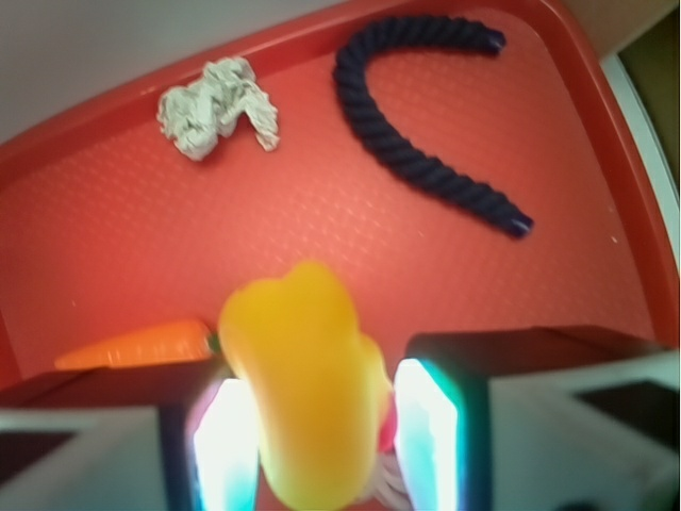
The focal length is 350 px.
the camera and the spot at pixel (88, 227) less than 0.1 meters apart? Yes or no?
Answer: no
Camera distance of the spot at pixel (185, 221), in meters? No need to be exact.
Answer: It's roughly 0.20 meters from the lens.
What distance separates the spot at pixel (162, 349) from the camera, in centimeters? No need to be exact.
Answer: Around 18 centimeters.
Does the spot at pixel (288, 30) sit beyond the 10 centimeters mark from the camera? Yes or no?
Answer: yes
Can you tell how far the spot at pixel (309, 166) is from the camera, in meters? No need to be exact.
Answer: Close to 0.20 meters.
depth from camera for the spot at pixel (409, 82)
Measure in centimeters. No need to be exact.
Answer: Close to 20 centimeters.
